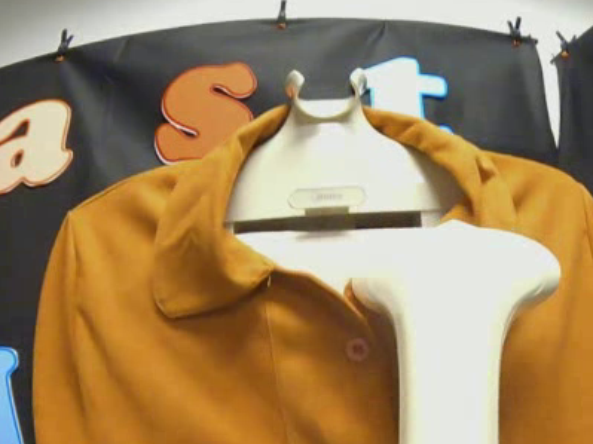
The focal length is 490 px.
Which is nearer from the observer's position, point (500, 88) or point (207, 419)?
point (207, 419)

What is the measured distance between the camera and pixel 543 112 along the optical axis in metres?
1.074

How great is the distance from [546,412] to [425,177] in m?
0.195

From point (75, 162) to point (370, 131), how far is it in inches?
29.64

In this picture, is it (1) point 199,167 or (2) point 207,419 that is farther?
(1) point 199,167

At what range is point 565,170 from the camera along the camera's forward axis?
1025 mm

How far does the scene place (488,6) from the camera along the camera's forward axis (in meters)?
1.213

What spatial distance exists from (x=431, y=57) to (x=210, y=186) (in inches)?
37.60

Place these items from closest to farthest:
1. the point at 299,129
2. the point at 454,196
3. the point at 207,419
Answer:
the point at 207,419, the point at 454,196, the point at 299,129

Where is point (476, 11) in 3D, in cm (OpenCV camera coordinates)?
(42.1, -71.6, 119.5)

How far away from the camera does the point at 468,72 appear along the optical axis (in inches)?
42.55

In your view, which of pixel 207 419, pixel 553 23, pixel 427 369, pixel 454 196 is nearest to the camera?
pixel 427 369

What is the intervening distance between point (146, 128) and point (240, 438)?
833mm

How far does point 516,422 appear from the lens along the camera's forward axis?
0.240 m

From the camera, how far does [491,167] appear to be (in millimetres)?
310

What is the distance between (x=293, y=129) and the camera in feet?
1.172

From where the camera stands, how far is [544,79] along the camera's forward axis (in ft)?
3.686

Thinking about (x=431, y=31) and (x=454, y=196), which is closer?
(x=454, y=196)

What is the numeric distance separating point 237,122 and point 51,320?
730 millimetres

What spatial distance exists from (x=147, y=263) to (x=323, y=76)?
2.717 ft

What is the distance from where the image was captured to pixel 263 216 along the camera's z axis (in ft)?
1.039

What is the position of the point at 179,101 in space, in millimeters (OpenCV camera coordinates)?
(-255, -296, 973)

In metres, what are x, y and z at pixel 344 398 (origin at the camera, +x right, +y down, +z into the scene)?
(0.024, 0.113, 0.255)
